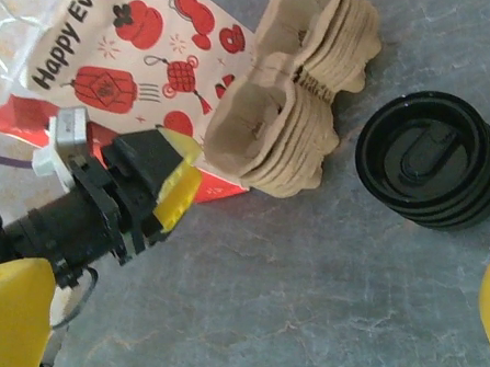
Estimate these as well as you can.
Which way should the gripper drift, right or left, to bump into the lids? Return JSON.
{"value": "right"}
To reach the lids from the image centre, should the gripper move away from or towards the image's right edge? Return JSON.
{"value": "towards"}
